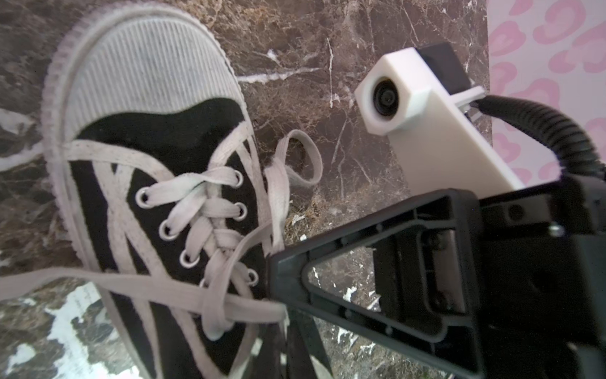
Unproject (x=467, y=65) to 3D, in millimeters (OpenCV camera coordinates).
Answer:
(257, -182, 415)

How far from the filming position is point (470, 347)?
90 millimetres

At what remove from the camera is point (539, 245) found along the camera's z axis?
3.40 inches

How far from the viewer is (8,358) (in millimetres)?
95

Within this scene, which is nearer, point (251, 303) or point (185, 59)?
point (251, 303)

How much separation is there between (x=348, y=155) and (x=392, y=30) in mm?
150

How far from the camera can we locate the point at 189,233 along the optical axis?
0.103 meters

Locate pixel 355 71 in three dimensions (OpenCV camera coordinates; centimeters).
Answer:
(4.9, -10.5, 24.3)

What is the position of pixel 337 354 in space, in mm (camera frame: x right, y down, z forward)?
(32, 148, 232)

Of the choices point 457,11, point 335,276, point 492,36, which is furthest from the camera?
point 492,36

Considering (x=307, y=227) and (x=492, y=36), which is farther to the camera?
(x=492, y=36)

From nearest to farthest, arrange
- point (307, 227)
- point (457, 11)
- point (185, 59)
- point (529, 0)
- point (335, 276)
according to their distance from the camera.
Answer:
point (185, 59)
point (307, 227)
point (335, 276)
point (457, 11)
point (529, 0)

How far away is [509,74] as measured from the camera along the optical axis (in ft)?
1.664

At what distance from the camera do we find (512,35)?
0.493m

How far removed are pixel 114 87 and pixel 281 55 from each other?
12.7cm

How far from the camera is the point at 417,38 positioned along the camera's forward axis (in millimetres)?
316

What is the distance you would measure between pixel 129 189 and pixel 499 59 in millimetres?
655

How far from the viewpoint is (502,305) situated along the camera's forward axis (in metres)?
0.094

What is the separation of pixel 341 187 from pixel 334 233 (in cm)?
13.8

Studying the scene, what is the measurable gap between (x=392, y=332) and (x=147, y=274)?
9.7 centimetres

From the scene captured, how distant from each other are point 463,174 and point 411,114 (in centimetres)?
3.6

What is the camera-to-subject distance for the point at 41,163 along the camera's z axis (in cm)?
10.3
